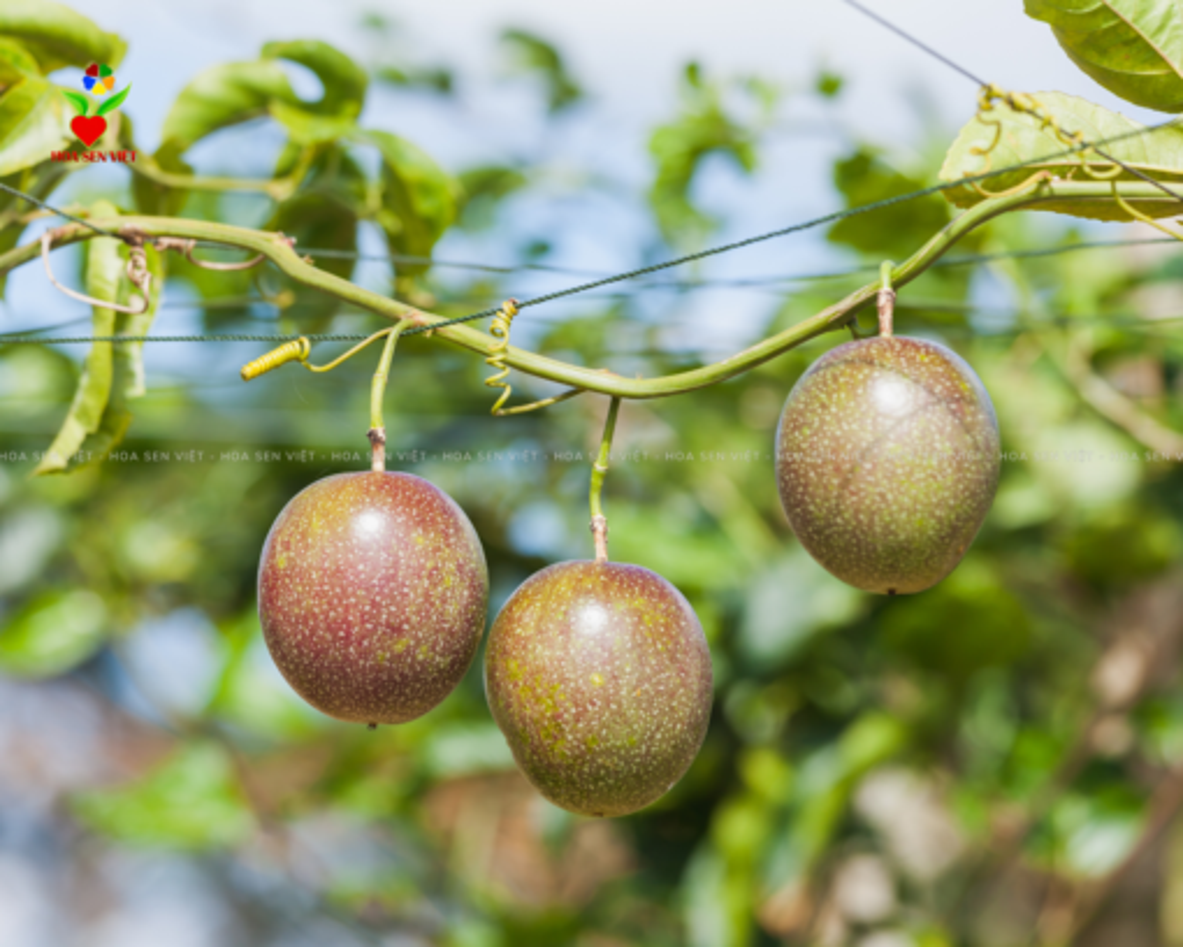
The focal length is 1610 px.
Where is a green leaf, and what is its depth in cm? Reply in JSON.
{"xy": [105, 360], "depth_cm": 42.6}
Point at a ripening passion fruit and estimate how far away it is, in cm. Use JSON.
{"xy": [887, 463], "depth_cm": 37.0}
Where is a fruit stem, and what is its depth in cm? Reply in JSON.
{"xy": [599, 483], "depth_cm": 39.3}
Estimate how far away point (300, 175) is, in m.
0.51
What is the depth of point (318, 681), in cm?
37.4
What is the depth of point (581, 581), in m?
0.38
